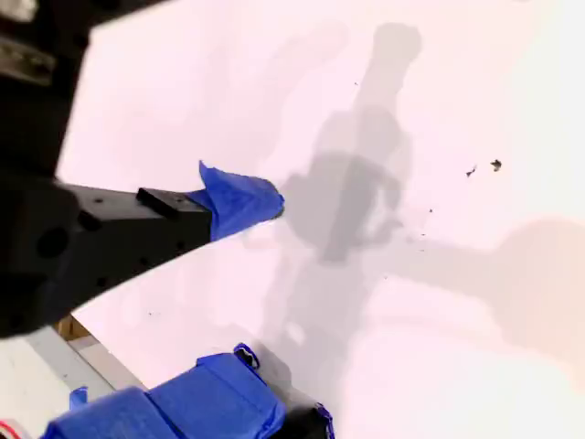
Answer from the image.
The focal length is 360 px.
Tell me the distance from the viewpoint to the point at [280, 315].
7.3 inches

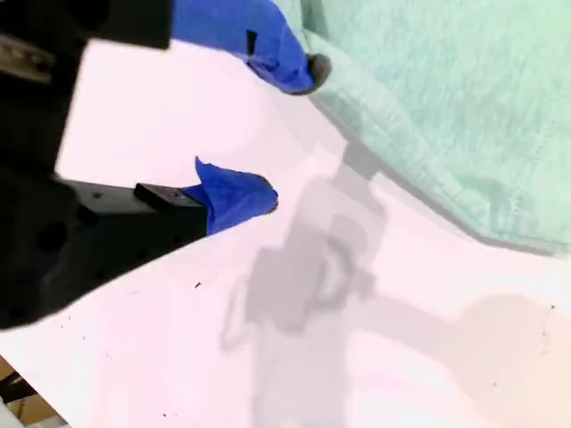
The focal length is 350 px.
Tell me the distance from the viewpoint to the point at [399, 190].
5.8 inches

